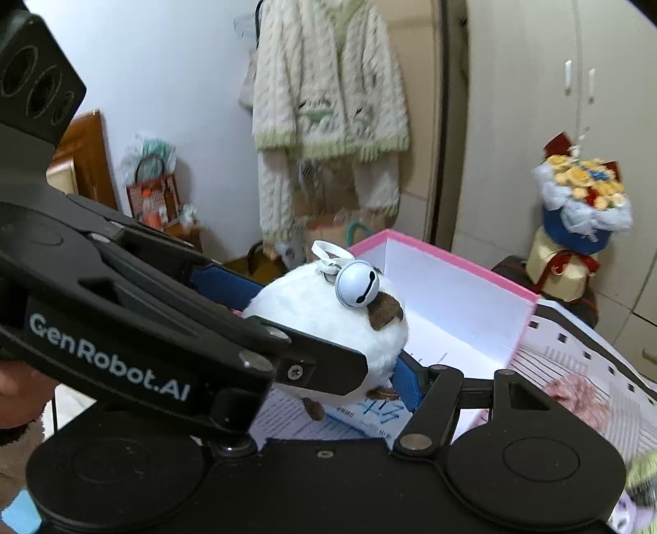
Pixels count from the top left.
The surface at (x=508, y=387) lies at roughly 3.1 inches from the camera.
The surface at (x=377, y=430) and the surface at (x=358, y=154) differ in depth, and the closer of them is the surface at (x=377, y=430).
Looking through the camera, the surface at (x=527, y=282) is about 27.7 inches away.
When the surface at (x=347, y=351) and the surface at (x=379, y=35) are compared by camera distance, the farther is the surface at (x=379, y=35).
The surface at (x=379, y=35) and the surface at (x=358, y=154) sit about 18.6 inches from each other.
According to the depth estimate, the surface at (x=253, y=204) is 63.2 inches from the camera.
